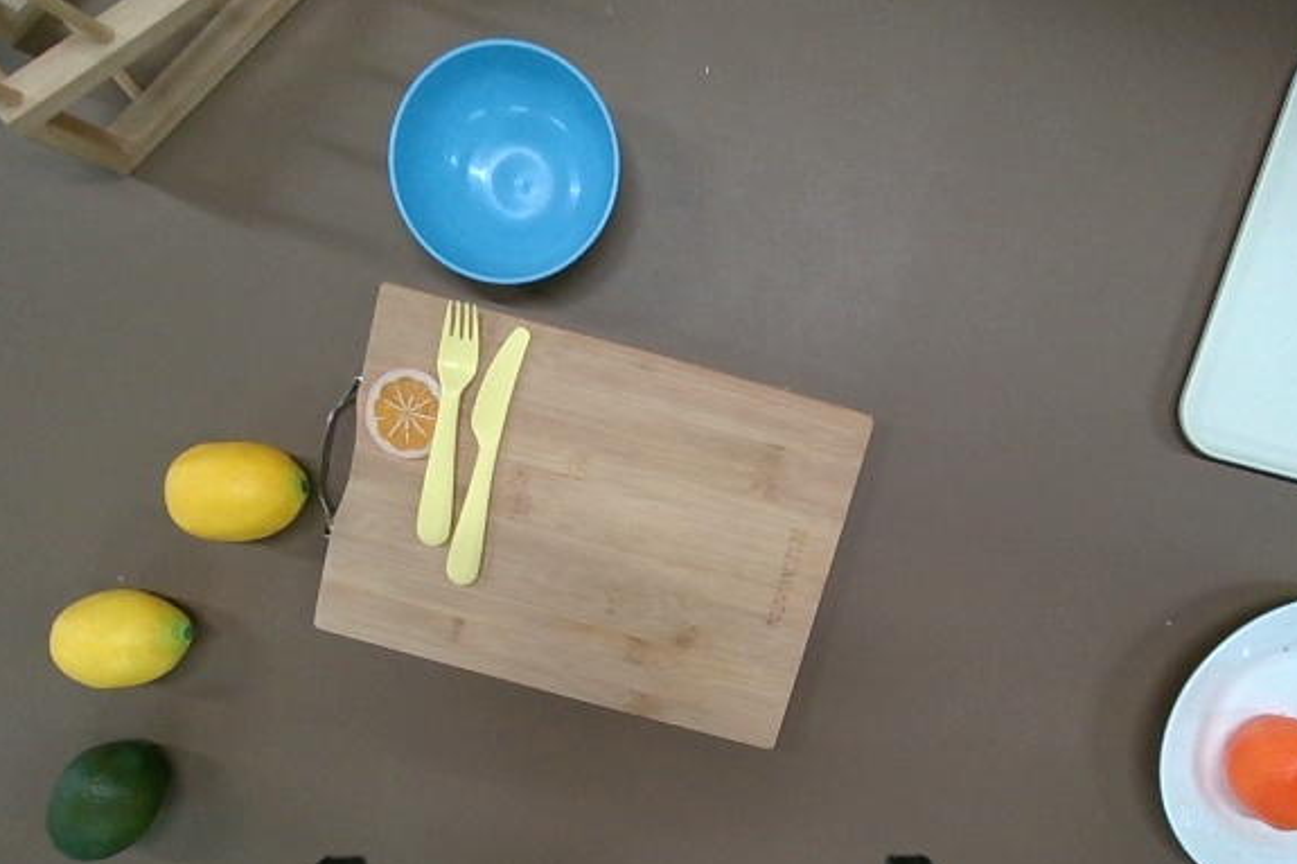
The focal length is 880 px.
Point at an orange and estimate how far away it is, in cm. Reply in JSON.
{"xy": [1295, 777], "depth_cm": 55.4}
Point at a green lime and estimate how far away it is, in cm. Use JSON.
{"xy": [107, 795], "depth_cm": 58.2}
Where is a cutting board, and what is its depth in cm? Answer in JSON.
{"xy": [668, 499], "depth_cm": 57.8}
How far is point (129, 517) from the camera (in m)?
0.600
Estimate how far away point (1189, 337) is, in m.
0.566
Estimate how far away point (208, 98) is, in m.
0.553
